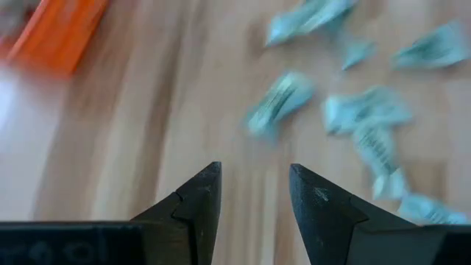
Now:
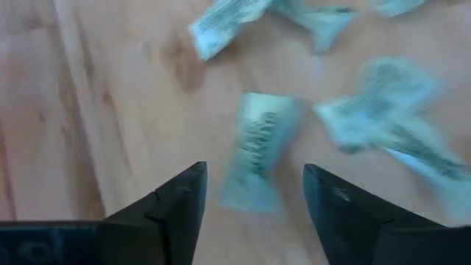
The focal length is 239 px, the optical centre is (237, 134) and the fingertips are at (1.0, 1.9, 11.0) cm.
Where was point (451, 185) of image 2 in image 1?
[385, 177]
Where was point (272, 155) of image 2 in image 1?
[282, 116]
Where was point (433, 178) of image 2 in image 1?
[376, 171]
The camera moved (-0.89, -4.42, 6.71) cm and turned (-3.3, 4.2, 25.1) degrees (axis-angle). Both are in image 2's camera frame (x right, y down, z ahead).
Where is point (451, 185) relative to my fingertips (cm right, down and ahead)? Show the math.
In image 1: (385, 177)
Lens distortion: small
With the camera's turn undone = (385, 177) rotated by (3.3, -4.2, -25.1) degrees = (363, 102)
Shift in x = 363 - 451 = -88 px
Pixels from centre = 363 - 237 = 126 px
Depth = (focal length * move right - pixels from centre * move ahead) / shift = (239 * (-0.89) - 126 * 6.71) / (-88) = (-212.71 - 845.46) / (-88) = -1058.17 / (-88) = 12.0 cm
Right of the camera ~ 10.9 cm
Down from the camera ~ 2.6 cm
From the fingertips = (right, down, depth) - fingertips = (10.9, 2.6, 12.0) - (1.0, 1.9, 11.0) = (9.9, 0.7, 1.0) cm
Would the fingertips close on that exact spot? no
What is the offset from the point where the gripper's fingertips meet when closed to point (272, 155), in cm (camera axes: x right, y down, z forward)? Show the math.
In image 1: (282, 116)
Lens distortion: small
With the camera's turn undone = (282, 116) rotated by (3.3, -4.2, -25.1) degrees = (250, 89)
Shift in y = 89 - 155 = -66 px
Pixels from centre = 89 - 134 = -45 px
Depth = (focal length * move down - pixels from centre * move ahead) / shift = (239 * (-4.42) - (-45) * 6.71) / (-66) = (-1056.38 - (-301.95)) / (-66) = -754.43 / (-66) = 11.4 cm
Right of the camera = (x - centre x) * depth / focal length = (272 - 237) * 11.4 / 239 = 1.7 cm
Down from the camera = (y - centre y) * depth / focal length = (155 - 134) * 11.4 / 239 = 1.0 cm
From the fingertips = (right, down, depth) - fingertips = (1.7, 1.0, 11.4) - (1.0, 1.9, 11.0) = (0.7, -0.9, 0.4) cm
Would the fingertips close on that exact spot? maybe
